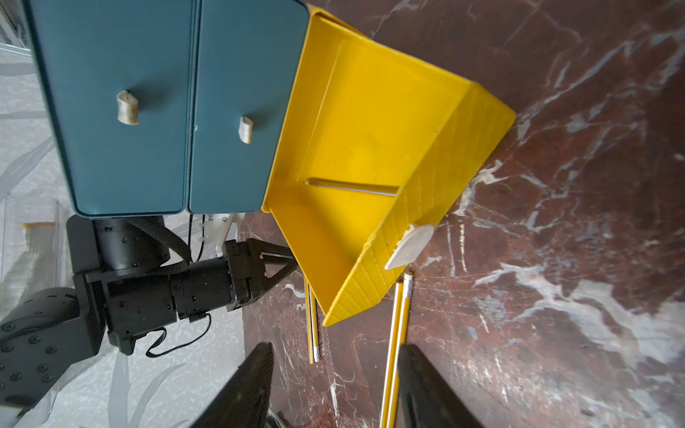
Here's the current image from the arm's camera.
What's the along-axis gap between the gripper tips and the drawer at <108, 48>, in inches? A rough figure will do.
~4 inches
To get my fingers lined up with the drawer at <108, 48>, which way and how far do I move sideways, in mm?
left 135 millimetres
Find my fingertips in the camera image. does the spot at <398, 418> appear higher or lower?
lower
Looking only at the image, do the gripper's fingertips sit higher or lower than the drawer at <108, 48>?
lower
